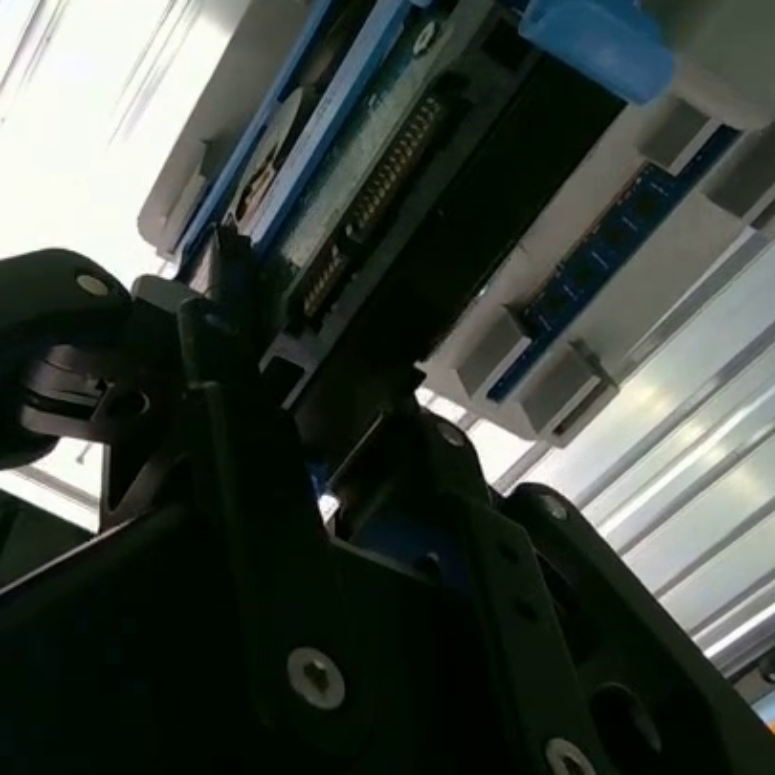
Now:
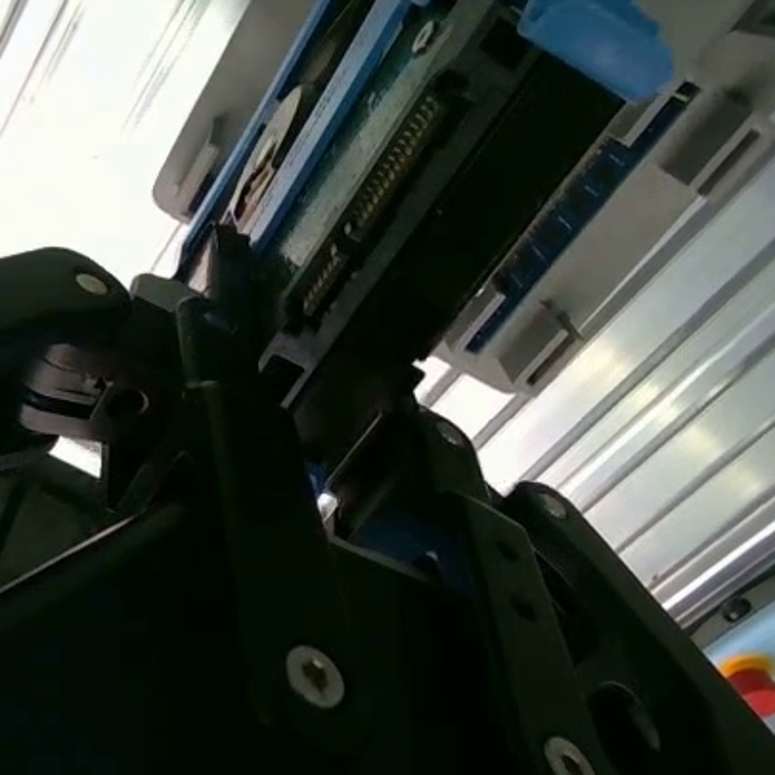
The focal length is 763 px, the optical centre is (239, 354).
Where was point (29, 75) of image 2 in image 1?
out of view
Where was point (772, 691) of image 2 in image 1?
out of view
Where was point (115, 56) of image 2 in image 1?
[95, 72]
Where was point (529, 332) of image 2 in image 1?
[555, 374]
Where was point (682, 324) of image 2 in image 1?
[724, 365]
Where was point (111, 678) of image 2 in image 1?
on the gripper
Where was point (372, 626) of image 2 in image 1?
on the gripper
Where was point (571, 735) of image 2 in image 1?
on the gripper
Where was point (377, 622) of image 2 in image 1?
on the gripper
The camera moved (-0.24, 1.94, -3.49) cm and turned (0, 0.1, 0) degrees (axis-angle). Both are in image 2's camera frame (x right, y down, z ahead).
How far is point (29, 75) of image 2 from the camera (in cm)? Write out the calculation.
Same point in image 1: out of view, so can't triangulate
Estimated depth ≈ 31.9 cm
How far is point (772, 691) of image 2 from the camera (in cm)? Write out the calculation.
Same point in image 1: out of view, so can't triangulate
Estimated depth ≈ 41.5 cm
